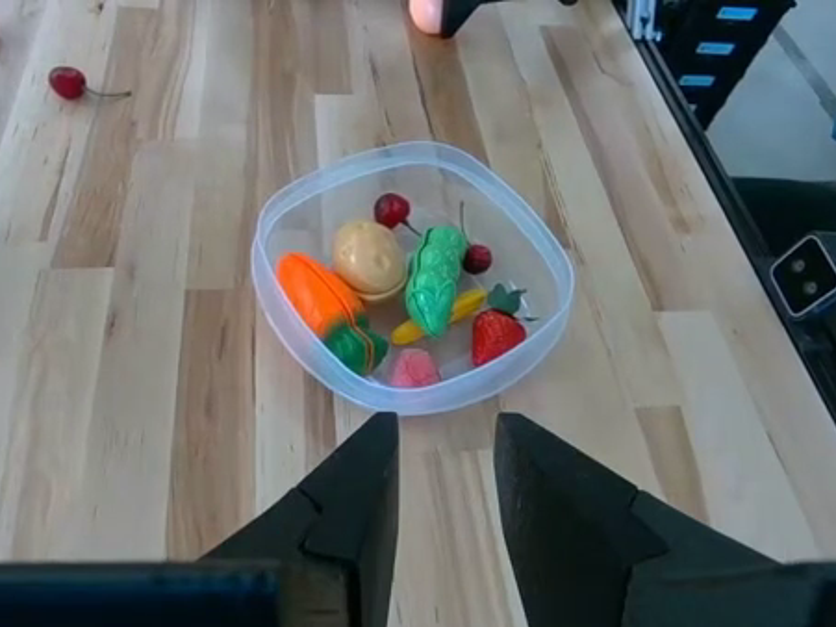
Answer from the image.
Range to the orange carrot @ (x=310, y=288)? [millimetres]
About 337 mm.
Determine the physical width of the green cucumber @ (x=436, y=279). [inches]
Approximately 1.2 in.
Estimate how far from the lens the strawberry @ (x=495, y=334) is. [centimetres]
It's about 35.1 cm away.
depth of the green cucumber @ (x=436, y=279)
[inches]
Somewhere near 13.7 in.
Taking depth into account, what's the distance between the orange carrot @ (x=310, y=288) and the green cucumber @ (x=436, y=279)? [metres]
Around 0.072 m.
